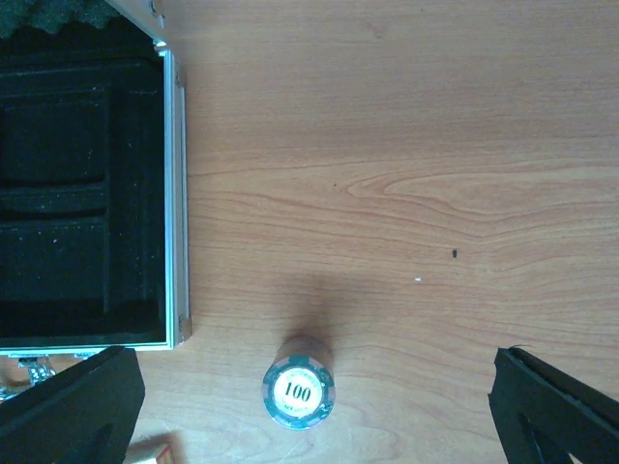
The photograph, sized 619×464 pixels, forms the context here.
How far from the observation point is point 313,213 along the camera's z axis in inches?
10.94

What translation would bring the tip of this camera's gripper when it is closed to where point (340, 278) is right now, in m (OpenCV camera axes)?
(0.021, 0.000, 0.178)

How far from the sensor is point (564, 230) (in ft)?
0.870

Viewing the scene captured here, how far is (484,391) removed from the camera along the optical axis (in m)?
0.261

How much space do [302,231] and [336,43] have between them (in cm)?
14.6

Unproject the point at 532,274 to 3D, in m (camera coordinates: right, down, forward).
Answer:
(0.156, 0.030, 0.265)

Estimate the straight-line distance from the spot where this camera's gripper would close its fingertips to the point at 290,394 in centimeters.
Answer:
12.0

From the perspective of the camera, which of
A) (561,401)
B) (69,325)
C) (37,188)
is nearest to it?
(561,401)

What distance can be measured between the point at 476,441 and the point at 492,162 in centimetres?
19.6

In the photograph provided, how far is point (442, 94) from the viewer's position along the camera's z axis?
0.278m

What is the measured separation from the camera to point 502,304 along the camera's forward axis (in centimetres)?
26.4

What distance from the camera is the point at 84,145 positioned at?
283 millimetres

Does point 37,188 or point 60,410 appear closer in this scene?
point 60,410

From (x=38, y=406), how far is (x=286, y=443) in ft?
0.771

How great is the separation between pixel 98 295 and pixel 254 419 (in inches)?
5.66

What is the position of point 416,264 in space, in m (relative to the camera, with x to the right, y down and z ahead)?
(0.076, 0.024, 0.270)

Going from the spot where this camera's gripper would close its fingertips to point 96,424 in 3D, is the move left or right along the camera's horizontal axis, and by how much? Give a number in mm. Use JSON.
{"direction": "left", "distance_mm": 46}

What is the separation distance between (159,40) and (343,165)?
150 mm

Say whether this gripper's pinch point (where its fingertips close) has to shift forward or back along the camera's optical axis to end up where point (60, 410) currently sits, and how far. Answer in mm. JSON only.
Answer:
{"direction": "back", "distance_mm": 27}

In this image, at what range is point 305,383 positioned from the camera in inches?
7.96

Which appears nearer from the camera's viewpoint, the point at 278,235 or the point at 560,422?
the point at 560,422

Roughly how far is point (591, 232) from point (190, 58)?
32.3cm

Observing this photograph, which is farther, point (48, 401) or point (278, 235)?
point (278, 235)

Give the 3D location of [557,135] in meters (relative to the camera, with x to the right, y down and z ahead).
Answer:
(0.178, -0.069, 0.270)

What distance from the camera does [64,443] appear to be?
0.068 meters

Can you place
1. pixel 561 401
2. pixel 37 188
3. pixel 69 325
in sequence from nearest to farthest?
pixel 561 401, pixel 69 325, pixel 37 188

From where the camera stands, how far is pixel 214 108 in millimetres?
289
